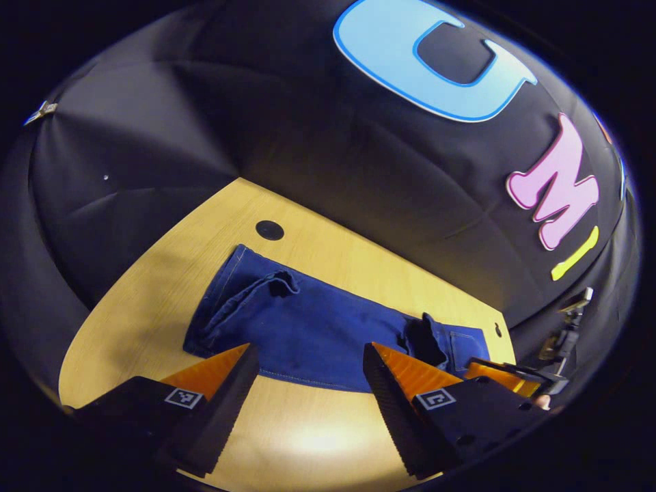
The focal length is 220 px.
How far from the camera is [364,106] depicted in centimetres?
23.1

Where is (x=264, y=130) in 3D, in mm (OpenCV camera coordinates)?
(-94, -202, 280)

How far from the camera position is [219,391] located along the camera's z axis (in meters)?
0.072

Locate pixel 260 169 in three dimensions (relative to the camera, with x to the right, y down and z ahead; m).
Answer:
(-0.115, -0.153, 0.346)

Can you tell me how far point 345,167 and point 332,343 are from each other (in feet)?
0.993

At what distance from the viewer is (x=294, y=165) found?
0.334 meters

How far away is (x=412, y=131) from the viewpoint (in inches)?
9.77

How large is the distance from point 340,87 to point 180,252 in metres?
0.344

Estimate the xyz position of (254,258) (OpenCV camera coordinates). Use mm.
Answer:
(-111, 22, 318)

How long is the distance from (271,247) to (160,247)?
183 millimetres

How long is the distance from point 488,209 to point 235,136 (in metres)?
0.461

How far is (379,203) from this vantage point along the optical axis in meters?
0.371

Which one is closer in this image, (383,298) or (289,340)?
(289,340)

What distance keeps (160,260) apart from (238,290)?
0.130 metres

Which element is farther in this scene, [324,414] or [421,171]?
[421,171]

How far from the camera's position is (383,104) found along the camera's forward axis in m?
0.223

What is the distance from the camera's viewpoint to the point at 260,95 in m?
0.228

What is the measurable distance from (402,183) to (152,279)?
1.330 feet

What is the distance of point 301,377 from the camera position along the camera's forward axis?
9.34 inches

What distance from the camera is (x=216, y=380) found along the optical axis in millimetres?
81

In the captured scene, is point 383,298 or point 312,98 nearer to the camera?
point 312,98
